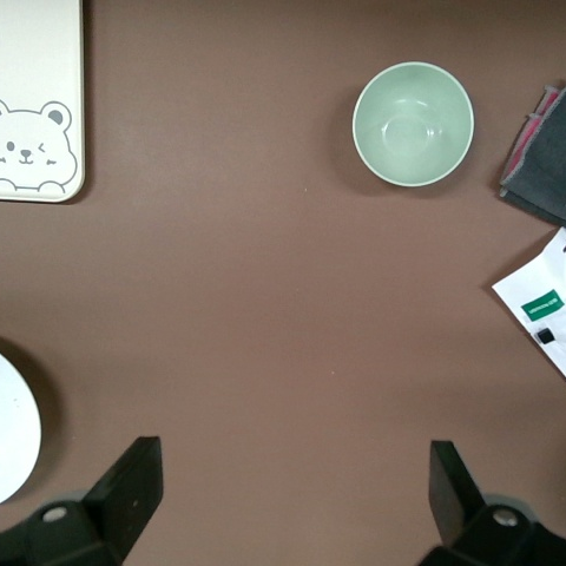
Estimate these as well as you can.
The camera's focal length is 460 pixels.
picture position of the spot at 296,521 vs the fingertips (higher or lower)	lower
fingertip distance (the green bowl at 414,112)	420mm
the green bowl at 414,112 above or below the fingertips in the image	above
